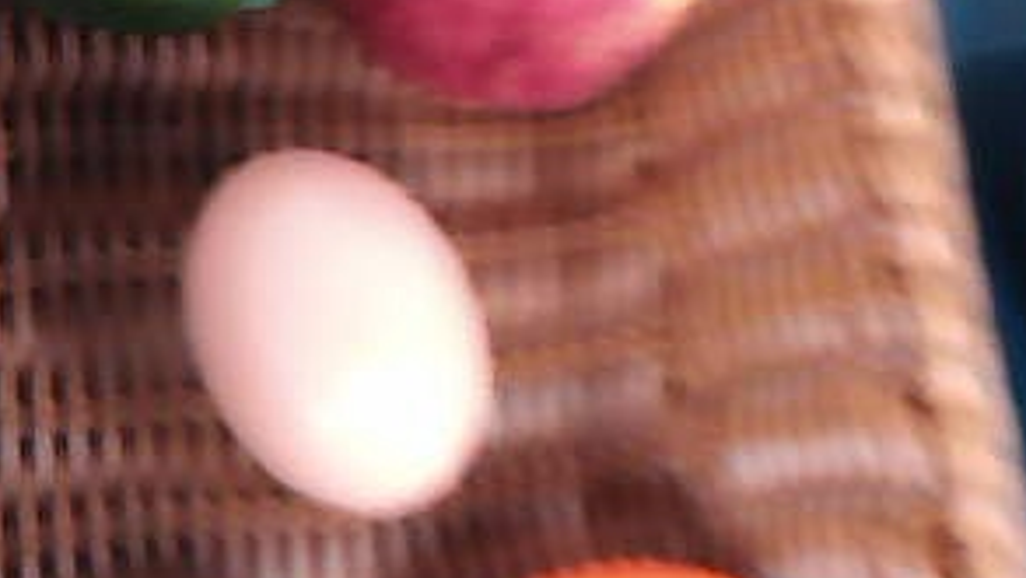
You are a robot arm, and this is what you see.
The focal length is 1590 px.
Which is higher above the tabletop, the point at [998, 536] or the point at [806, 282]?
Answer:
the point at [998, 536]
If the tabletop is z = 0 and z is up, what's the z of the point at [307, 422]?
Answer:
0.048 metres
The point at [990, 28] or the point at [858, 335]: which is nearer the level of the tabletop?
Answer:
the point at [990, 28]
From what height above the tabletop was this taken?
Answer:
0.284 metres
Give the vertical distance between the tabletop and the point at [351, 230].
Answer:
0.050 metres
